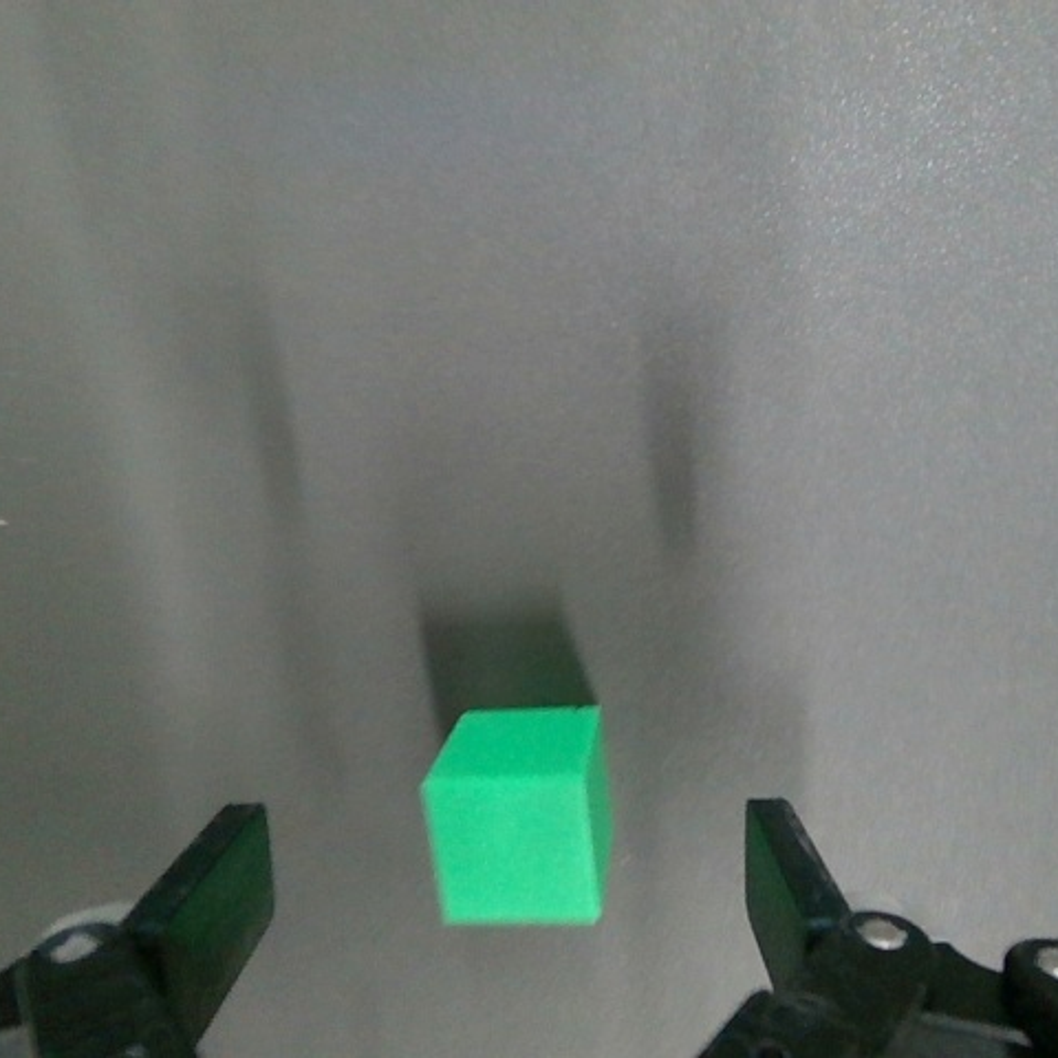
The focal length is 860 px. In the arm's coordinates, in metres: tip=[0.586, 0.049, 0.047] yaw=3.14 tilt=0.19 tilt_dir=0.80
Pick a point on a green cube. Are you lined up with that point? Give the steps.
Green cube: at (516, 799)
Where the gripper would land: (523, 821)
Offset right in the picture ≈ -0.001 m
Offset up in the picture ≈ 0.005 m
Picture right, in the arm's axes = (cos(yaw), sin(yaw)) = (cos(3.14), sin(3.14)) = (-1.000, 0.002)
Picture up, in the arm's axes = (-sin(yaw), cos(yaw)) = (-0.002, -1.000)
Move = offset right × picture right + offset up × picture up = -0.001 × (-1.000, 0.002) + 0.005 × (-0.002, -1.000) = (0.001, -0.005) m
New position = tip + move = (0.586, 0.049) + (0.001, -0.005) = (0.587, 0.044) m
Distance to move = √(0.001² + (-0.005)²) = 0.005 m
Lined up (within 0.02 m)? 0.005 < 0.02, so yes
